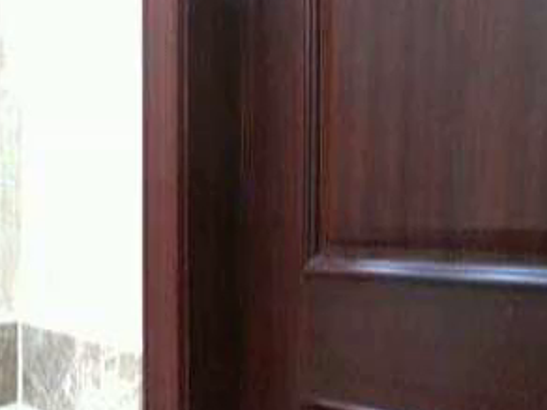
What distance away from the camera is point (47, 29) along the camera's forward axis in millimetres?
1075

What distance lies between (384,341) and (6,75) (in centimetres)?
77.9

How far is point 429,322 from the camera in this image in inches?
26.27

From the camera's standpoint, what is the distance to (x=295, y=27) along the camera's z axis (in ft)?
2.679

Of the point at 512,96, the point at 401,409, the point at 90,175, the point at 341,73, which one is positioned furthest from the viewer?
the point at 90,175

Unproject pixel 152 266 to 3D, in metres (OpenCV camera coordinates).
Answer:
(-0.156, 0.061, 0.818)

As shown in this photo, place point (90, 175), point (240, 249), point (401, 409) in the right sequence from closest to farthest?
1. point (401, 409)
2. point (240, 249)
3. point (90, 175)

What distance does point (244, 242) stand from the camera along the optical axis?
0.861 meters

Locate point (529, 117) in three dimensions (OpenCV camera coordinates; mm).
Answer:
(258, -67, 602)

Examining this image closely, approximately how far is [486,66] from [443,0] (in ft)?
0.260

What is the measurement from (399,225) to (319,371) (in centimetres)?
18.0

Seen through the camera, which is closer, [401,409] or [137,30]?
[401,409]

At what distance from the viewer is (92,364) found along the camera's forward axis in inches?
36.09

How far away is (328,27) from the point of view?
780mm

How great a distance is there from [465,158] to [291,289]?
0.269 metres

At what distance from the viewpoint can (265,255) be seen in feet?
2.743

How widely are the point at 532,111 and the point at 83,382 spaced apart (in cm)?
68.9

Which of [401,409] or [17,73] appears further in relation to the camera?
[17,73]

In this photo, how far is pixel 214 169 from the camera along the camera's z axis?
836 millimetres

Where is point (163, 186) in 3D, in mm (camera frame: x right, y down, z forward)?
(-140, -18, 811)

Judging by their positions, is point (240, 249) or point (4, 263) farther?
point (4, 263)

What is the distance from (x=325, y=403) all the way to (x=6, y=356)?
603mm

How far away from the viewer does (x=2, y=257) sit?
3.594ft
